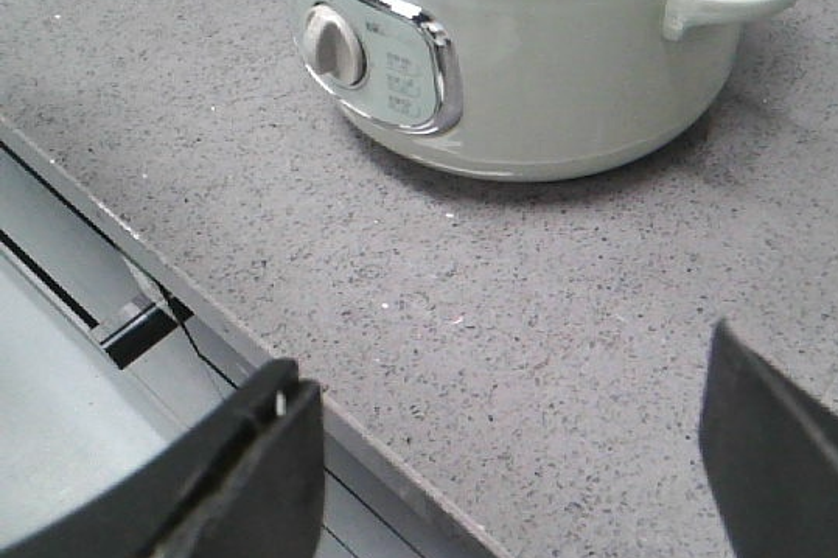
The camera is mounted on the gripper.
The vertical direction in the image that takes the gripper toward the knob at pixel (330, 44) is up.
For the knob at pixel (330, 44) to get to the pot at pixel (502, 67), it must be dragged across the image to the right.
